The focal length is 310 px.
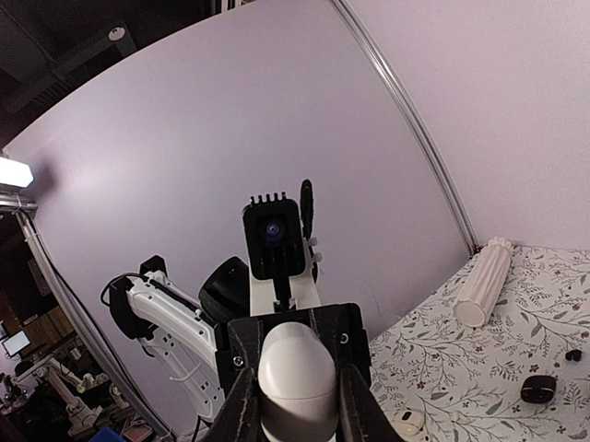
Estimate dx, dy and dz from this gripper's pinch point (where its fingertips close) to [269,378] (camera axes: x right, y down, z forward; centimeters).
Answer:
(-0.9, -0.8, -1.3)

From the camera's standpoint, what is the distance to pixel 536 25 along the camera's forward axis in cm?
36.4

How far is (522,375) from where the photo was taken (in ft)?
1.187

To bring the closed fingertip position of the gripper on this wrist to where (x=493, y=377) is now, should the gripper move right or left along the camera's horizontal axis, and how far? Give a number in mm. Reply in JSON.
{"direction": "right", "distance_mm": 321}

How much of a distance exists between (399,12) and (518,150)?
438 millimetres

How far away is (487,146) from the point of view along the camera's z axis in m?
0.643

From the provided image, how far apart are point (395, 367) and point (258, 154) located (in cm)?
56.9

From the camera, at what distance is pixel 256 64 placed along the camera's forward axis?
736mm

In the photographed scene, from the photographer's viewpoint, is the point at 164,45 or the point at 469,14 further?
the point at 164,45

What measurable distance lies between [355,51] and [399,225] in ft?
1.664

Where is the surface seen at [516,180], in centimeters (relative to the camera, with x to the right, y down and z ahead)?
(51.4, -9.2, 60.6)

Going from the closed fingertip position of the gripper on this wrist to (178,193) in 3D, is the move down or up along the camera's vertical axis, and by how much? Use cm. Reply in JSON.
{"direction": "up", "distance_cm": 11.1}

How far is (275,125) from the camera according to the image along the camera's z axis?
74.5 centimetres

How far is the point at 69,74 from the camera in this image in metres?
1.888

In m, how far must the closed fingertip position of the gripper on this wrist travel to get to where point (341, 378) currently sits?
0.016

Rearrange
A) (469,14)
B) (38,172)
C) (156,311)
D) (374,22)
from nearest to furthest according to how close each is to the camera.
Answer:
(156,311)
(469,14)
(38,172)
(374,22)

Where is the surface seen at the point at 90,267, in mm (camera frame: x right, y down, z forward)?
(-494, 116, 640)

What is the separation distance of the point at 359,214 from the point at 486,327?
0.414m

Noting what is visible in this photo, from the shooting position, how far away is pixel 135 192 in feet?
2.197

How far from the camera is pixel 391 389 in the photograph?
523 millimetres

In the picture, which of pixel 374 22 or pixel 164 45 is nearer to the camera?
pixel 164 45

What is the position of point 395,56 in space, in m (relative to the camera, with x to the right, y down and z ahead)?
(0.269, -0.444, 0.752)

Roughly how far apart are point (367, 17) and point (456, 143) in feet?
1.407

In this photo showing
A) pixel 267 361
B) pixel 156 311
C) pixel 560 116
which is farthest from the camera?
pixel 560 116

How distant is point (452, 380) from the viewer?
451mm

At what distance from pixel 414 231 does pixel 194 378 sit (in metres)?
0.658
